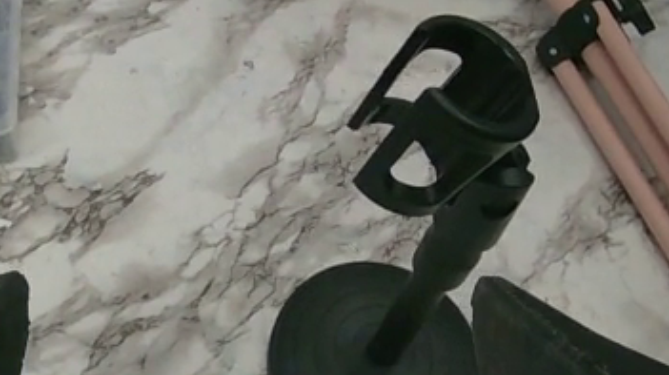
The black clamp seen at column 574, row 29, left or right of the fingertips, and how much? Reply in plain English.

For the black clamp seen at column 574, row 29: 19.9 centimetres right.

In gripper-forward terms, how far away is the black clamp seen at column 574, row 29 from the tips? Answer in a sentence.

I'd say 31.9 centimetres.

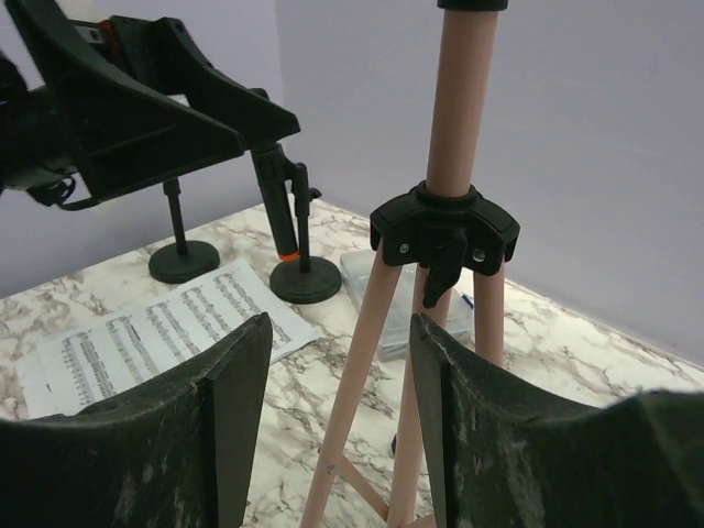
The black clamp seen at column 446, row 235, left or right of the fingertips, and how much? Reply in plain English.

For the black clamp seen at column 446, row 235: 4.3 centimetres right.

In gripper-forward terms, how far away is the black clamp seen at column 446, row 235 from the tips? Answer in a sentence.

I'd say 4.2 centimetres.

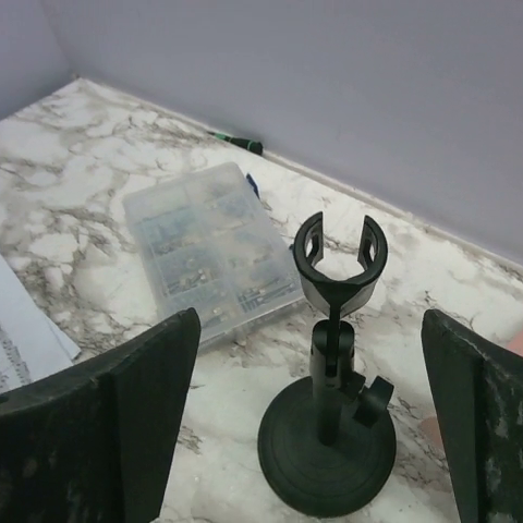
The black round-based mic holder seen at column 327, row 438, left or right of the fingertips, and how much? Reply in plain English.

For the black round-based mic holder seen at column 327, row 438: 0.8 centimetres right.

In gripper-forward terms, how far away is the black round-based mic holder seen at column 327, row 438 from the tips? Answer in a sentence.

I'd say 2.8 centimetres.

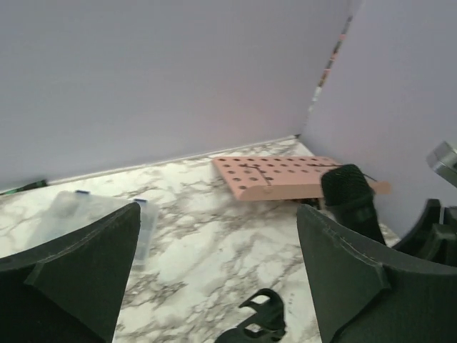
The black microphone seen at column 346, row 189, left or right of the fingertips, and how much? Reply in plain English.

For the black microphone seen at column 346, row 189: 11.7 centimetres right.

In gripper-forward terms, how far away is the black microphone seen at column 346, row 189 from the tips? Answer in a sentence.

I'd say 7.9 centimetres.

